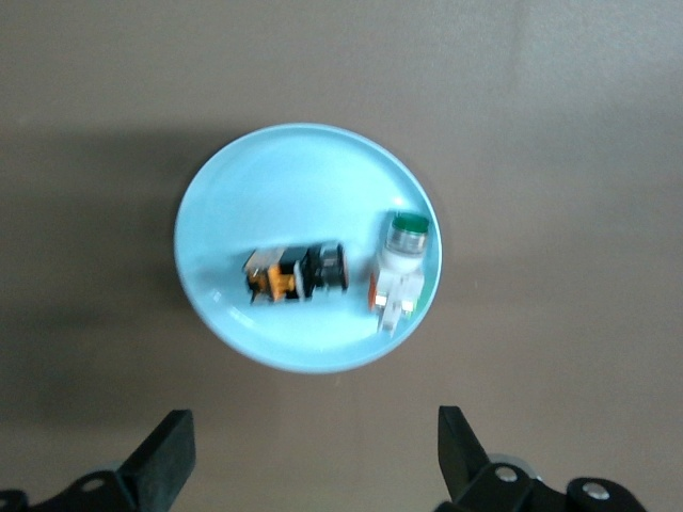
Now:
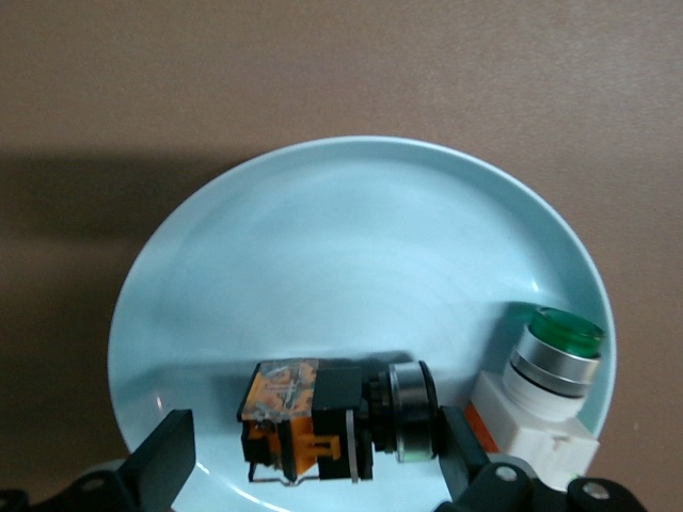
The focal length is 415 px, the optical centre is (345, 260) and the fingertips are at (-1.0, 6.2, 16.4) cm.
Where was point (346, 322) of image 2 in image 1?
[299, 225]
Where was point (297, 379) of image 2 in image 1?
[274, 253]
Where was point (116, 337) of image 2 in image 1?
[177, 234]
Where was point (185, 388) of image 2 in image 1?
[214, 262]
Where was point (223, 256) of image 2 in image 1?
[230, 191]
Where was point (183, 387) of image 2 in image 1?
[213, 262]
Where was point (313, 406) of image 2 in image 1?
[278, 260]
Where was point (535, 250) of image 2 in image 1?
[397, 183]
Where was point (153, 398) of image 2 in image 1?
[198, 267]
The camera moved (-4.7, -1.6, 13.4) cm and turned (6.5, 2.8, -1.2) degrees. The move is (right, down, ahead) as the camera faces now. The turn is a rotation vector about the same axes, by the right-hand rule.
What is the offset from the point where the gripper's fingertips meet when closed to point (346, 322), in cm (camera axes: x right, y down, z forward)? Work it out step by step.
In image 1: (299, 225)
Lens distortion: small
Without the rotation = (299, 225) rotated by (-6.5, -2.8, 1.2) degrees = (279, 271)
Disparity in x = 279 - 346 = -67 px
Pixels from centre = 279 - 345 = -66 px
Depth = (focal length × move right - pixels from centre × move ahead) / disparity = (415 × (-4.7) - (-66) × 13.4) / (-67) = (-1950.5 - (-884.4)) / (-67) = -1066.1 / (-67) = 15.9 cm
Right of the camera = (x - centre x) × depth / focal length = (346 - 345) × 15.9 / 415 = 0.0 cm
Down from the camera = (y - centre y) × depth / focal length = (322 - 260) × 15.9 / 415 = 2.4 cm
From the fingertips = (right, down, depth) - fingertips = (0.0, 2.4, 15.9) - (-1.0, 6.2, 16.4) = (1.0, -3.8, -0.5) cm
Would closing now pinch that exact spot? no
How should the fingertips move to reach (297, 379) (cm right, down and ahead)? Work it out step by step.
In image 1: (274, 253)
Lens distortion: small
Without the rotation = (274, 253) rotated by (-6.5, -2.8, 1.2) degrees = (252, 299)
Disparity in y = 299 - 379 = -80 px
Pixels from centre = 299 - 260 = 39 px
Depth = (focal length × move down - pixels from centre × move ahead) / disparity = (415 × (-1.6) - 39 × 13.4) / (-80) = (-664 - 522.6) / (-80) = -1186.6 / (-80) = 14.8 cm
Right of the camera = (x - centre x) × depth / focal length = (297 - 345) × 14.8 / 415 = -1.7 cm
Down from the camera = (y - centre y) × depth / focal length = (379 - 260) × 14.8 / 415 = 4.2 cm
From the fingertips = (right, down, depth) - fingertips = (-1.7, 4.2, 14.8) - (-1.0, 6.2, 16.4) = (-0.7, -2.0, -1.6) cm
Would closing now pinch that exact spot? no
